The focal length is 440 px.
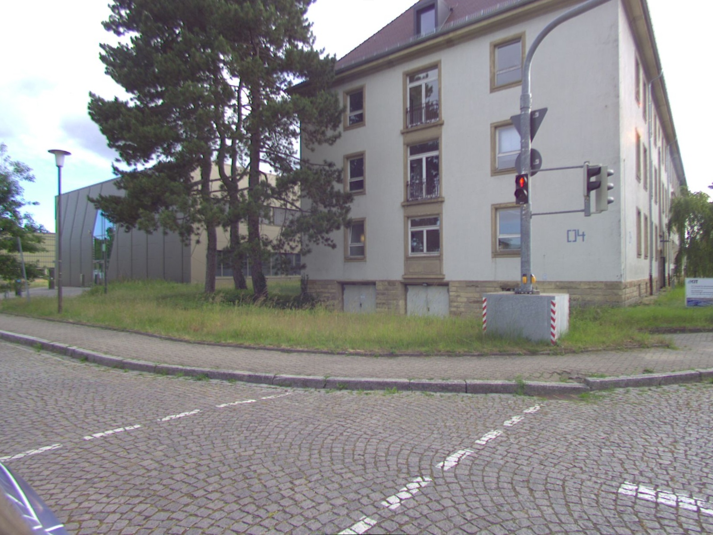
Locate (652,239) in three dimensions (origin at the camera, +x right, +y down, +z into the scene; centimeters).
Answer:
(1590, -147, 2335)

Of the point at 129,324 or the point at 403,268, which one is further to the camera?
the point at 403,268

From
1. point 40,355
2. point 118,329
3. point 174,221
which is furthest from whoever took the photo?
point 174,221

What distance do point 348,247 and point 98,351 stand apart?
53.4ft

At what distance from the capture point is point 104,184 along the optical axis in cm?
4313

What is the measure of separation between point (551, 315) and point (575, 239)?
33.1ft

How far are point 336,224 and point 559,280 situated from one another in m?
9.15

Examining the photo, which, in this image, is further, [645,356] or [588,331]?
[588,331]

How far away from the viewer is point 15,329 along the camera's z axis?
12.9m

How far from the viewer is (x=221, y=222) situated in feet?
55.8

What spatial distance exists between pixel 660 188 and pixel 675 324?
2217 centimetres

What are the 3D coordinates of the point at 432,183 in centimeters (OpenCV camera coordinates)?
(356, -381, 2073)

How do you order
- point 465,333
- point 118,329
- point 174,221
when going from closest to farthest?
1. point 465,333
2. point 118,329
3. point 174,221

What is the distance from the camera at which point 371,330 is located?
10.4 meters

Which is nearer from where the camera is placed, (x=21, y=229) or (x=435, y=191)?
(x=435, y=191)

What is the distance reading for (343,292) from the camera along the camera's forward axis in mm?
24853

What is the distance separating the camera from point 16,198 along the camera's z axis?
74.6 ft

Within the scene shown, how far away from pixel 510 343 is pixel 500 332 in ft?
1.45

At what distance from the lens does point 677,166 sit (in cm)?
4402

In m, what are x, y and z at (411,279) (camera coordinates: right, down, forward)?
(2.69, 0.57, 21.55)

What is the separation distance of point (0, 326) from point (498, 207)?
18.1m

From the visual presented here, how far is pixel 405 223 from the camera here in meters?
21.7

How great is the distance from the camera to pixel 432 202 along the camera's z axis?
67.8 ft
